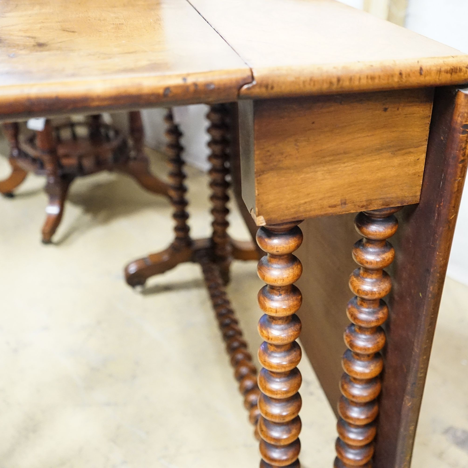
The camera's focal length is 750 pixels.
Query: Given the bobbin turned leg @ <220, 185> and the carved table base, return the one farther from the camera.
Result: The carved table base.
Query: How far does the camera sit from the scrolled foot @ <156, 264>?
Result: 2.01 meters.
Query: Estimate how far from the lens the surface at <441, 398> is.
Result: 1.73 meters.
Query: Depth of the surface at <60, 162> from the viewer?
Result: 2.32 meters.
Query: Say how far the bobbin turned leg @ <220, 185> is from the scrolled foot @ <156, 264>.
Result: 0.29 meters.
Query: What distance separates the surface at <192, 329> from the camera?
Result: 1.93 meters.
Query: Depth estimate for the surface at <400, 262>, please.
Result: 1.20 meters.
